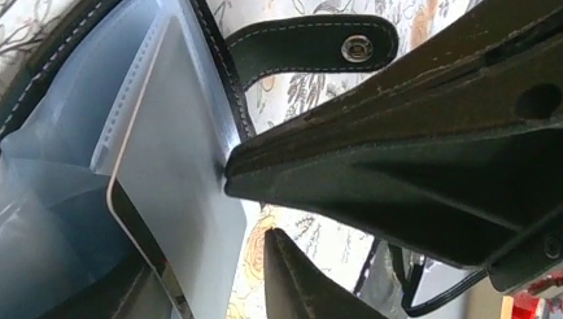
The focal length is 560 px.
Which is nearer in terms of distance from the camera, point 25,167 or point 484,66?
point 25,167

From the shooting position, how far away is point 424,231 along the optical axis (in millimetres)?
169

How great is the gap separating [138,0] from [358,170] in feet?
0.234

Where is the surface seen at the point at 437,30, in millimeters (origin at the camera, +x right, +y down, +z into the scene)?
(113, -95, 422)

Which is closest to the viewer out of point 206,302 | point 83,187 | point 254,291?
point 83,187

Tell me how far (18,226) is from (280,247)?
56mm

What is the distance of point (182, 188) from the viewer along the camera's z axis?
0.429ft

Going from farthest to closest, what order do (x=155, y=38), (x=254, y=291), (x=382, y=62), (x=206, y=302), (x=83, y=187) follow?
(x=254, y=291) > (x=382, y=62) > (x=206, y=302) > (x=155, y=38) > (x=83, y=187)

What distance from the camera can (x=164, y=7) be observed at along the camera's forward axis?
133 mm

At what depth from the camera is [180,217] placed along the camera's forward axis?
0.425 ft

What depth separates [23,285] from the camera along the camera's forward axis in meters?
0.106

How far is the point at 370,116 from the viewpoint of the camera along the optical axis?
0.143 metres

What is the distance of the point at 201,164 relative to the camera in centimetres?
14.5

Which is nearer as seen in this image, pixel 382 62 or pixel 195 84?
pixel 195 84

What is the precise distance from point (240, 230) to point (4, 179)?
88mm

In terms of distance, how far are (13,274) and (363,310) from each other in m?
0.067

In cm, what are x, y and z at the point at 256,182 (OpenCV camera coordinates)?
(-0.7, 0.6, 15.5)

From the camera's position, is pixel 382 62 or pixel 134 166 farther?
pixel 382 62

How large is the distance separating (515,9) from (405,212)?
0.062 metres

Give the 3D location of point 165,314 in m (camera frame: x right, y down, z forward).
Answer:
(-0.028, 0.037, 0.131)

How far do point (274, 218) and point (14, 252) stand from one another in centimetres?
12.9

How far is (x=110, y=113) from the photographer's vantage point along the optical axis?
0.108 m

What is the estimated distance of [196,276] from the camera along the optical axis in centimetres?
14.0
